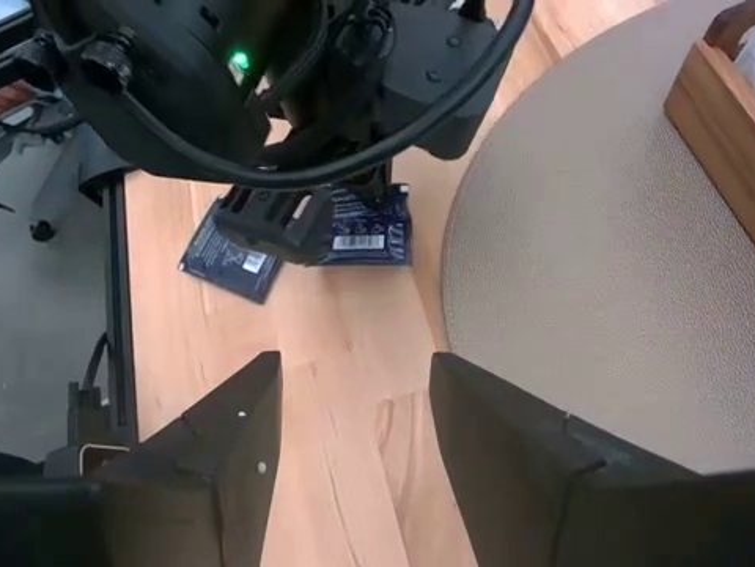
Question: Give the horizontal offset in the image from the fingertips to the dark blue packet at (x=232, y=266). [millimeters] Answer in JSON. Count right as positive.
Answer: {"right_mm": -66}

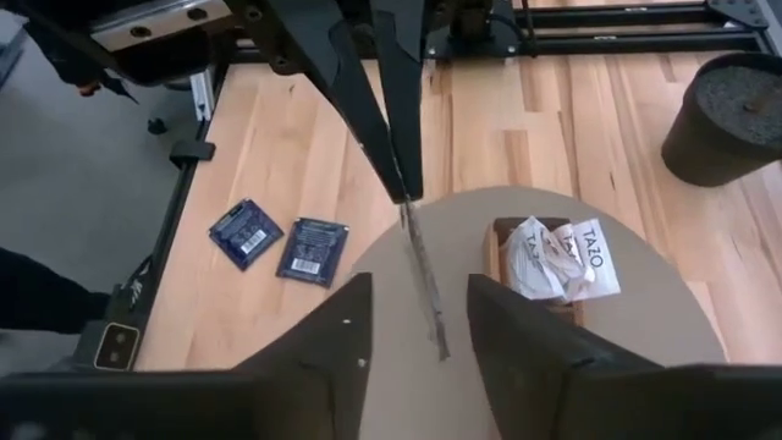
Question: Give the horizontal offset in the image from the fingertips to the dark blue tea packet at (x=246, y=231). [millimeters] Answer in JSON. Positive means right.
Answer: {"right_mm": -178}

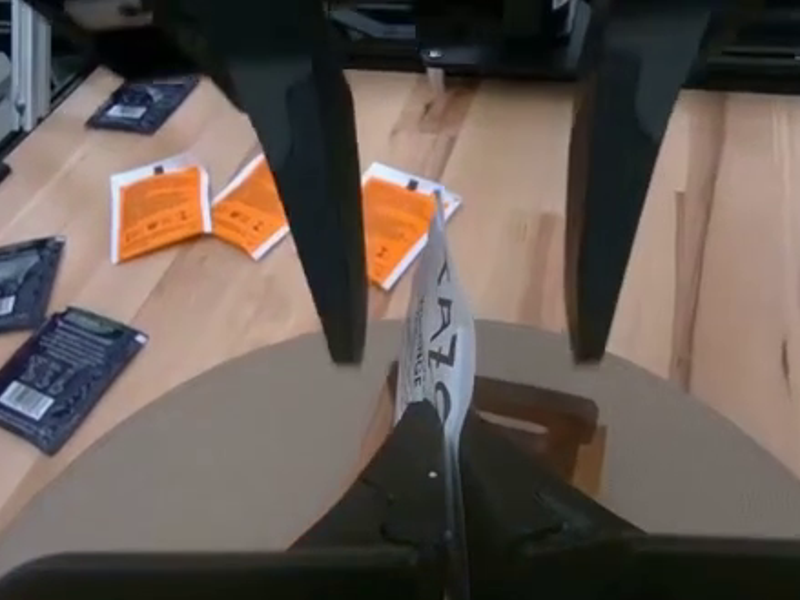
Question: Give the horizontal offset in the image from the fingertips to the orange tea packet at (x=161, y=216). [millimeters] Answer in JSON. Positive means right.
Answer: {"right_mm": -150}

